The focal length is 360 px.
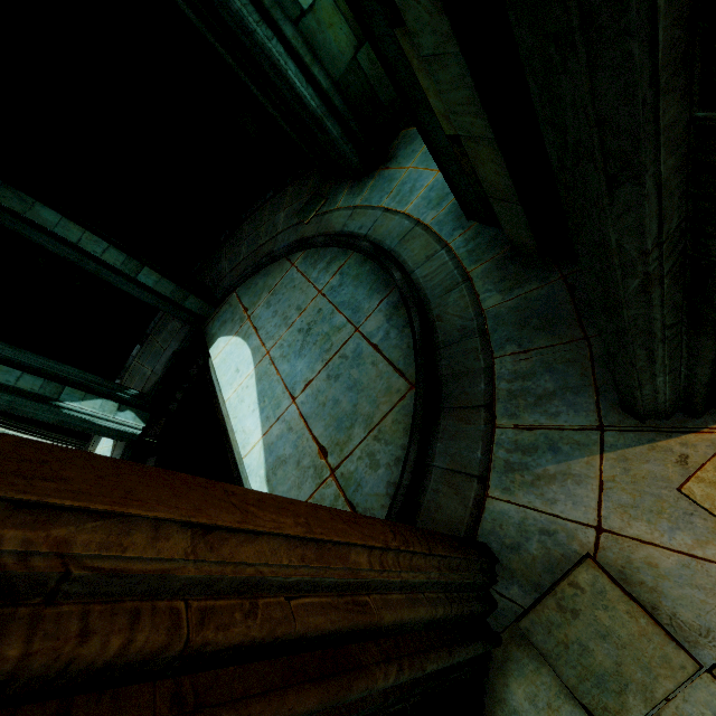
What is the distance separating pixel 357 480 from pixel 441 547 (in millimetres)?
2217

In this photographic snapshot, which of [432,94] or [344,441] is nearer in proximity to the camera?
[432,94]

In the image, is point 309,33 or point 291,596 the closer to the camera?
point 291,596

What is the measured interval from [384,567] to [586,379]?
107 inches

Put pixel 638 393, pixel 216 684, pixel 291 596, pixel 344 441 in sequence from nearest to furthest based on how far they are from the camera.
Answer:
pixel 216 684, pixel 291 596, pixel 638 393, pixel 344 441

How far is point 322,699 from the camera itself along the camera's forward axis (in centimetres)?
142

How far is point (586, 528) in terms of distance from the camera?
9.66 feet

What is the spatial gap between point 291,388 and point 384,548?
14.8 ft

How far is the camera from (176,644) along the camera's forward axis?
3.52ft

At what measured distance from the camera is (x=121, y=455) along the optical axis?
9000mm

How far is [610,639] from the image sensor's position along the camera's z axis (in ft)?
8.28

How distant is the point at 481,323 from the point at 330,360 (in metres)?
2.54

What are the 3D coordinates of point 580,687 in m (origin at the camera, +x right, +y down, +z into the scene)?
(1.56, 2.32, 2.52)

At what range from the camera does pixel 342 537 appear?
1.68m

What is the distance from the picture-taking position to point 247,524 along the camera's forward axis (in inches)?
51.1

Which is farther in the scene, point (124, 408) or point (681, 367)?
point (124, 408)

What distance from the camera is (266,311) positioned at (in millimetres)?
7988

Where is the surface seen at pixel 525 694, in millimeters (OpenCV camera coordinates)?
(1268, 2549, 2715)

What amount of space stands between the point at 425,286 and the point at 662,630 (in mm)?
4185

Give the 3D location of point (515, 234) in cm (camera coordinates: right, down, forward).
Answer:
(187, -147, 426)

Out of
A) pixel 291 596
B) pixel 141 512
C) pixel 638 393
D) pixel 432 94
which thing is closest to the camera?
pixel 141 512

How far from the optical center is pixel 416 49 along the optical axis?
3.21 meters

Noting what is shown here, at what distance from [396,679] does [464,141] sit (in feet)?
13.6
